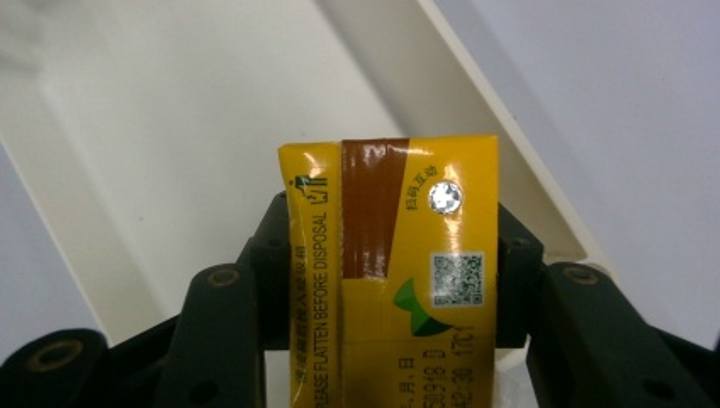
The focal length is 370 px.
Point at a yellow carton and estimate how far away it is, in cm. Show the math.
Location: (393, 198)
Endpoints: (291, 271), (494, 271)
Size in the image = 494 - 291 = 203 px
Actual size ≈ 4.2 cm
Depth = focal length × actual size / size in the image = 370 × 4.2 / 203 = 7.7 cm
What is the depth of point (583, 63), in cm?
20.6
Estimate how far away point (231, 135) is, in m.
0.216
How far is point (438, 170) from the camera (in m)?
0.074
